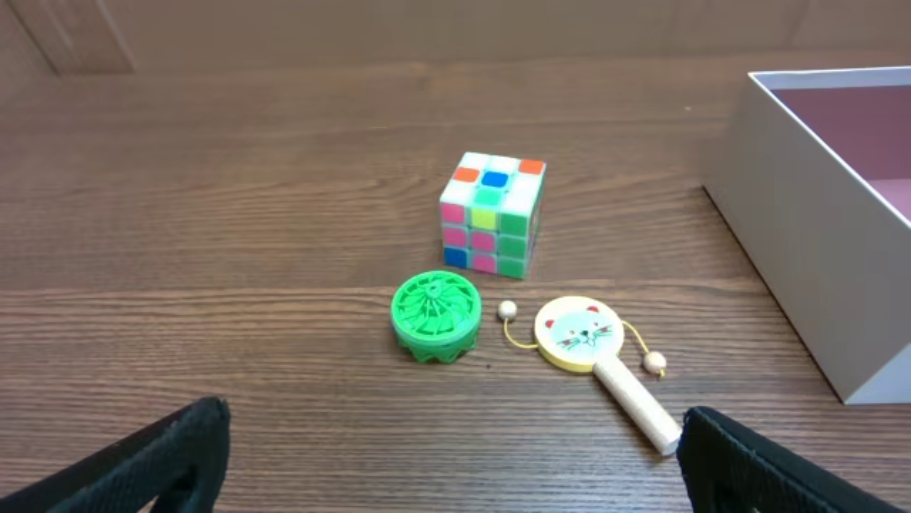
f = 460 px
Input: How far is the box seen at <807, 185> in front of your fingers, counting only the direction they point? No need to be exact.
Output: 173 mm
Input: How far is the cube seen at <491, 193> in front of your fingers, counting only the direction they point? No need to be exact.
Output: 200 mm
Input: In order to align with the cube seen at <491, 193>, should the arm translate left or right?
Output: Right
Input: For alignment with the box seen at <807, 185>, would you move the gripper left or right?
Output: Right
